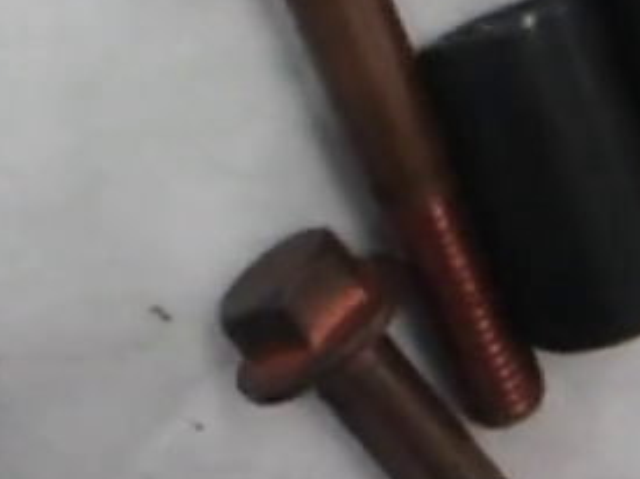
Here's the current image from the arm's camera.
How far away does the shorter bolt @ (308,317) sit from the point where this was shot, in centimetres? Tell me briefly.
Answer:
The shorter bolt @ (308,317) sits 10.1 centimetres from the camera.
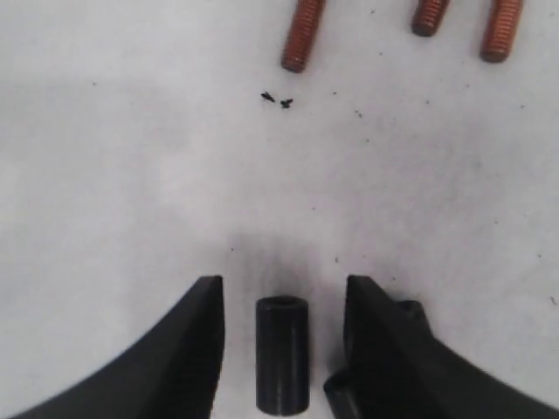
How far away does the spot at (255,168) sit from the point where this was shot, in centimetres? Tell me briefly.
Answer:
The spot at (255,168) sits 15.6 centimetres from the camera.
